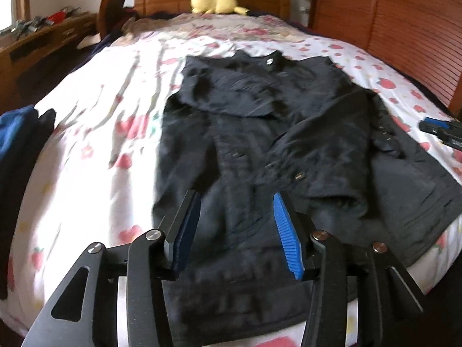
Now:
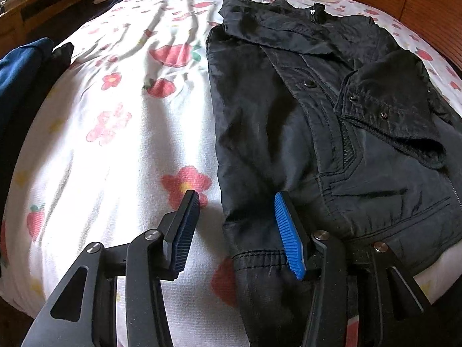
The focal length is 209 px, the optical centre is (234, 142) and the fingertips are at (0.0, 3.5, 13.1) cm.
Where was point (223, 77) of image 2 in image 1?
[166, 154]
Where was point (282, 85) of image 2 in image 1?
[213, 157]
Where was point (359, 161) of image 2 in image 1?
[266, 221]
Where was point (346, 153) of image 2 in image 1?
[255, 214]
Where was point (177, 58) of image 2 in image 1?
[138, 130]
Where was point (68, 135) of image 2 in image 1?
[57, 195]
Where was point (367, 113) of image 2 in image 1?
[280, 178]
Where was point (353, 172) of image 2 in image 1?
[259, 229]
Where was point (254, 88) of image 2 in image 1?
[188, 163]
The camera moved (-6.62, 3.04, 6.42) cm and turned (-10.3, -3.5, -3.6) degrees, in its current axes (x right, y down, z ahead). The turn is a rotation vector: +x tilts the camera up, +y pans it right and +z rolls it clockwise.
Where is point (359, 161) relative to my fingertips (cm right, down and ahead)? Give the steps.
Same point in image 1: (266, 221)
Lens distortion: too large to triangulate
Depth ≈ 15.2 cm
Right of the camera ≈ 10.4 cm
Down from the camera ≈ 1.6 cm
Offset = (right, down, depth) - fingertips = (10.4, 1.6, 15.2) - (0.0, 3.5, 13.1) = (10.4, -1.9, 2.1) cm
Between the fingers? no
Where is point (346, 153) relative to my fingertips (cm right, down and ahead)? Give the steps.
Same point in image 1: (255, 214)
Lens distortion: too large to triangulate
Depth ≈ 15.7 cm
Right of the camera ≈ 9.4 cm
Down from the camera ≈ 0.9 cm
Offset = (right, down, depth) - fingertips = (9.4, 0.9, 15.7) - (0.0, 3.5, 13.1) = (9.4, -2.6, 2.6) cm
Between the fingers? no
